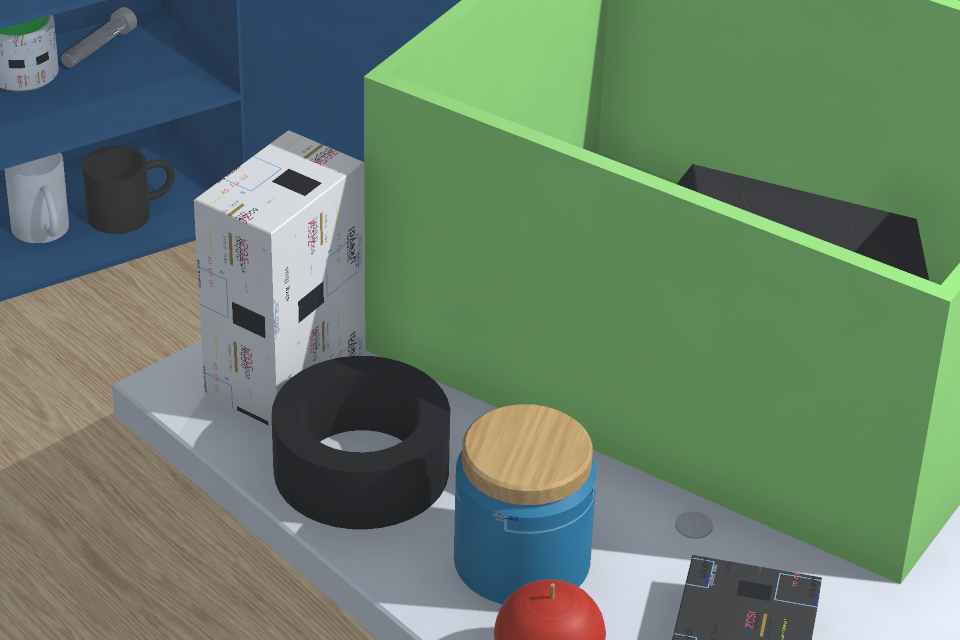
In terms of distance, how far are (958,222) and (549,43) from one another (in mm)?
309

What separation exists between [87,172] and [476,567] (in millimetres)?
1760

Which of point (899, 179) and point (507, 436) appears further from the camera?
point (899, 179)

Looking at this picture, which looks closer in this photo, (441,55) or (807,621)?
(807,621)

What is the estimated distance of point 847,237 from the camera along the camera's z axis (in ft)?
5.624

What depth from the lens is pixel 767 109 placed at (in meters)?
1.802

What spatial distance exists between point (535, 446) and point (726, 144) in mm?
417

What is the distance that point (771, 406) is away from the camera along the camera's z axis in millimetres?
1544

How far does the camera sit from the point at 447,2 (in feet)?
9.490

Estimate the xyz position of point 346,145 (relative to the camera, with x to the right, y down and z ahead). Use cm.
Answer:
(-16.2, -21.2, 309.4)

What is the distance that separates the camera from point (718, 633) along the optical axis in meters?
1.489

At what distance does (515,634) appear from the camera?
4.774ft

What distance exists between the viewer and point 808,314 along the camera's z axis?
1.489 metres

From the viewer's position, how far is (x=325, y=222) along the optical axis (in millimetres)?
1611

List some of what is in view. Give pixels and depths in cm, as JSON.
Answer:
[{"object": "coin", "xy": [694, 525], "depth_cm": 159.6}, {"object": "jar", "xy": [523, 500], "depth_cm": 148.2}]

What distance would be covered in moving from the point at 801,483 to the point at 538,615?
21.0cm

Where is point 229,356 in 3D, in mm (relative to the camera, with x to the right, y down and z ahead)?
(-162, 24, 1649)

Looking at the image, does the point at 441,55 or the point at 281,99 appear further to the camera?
the point at 281,99
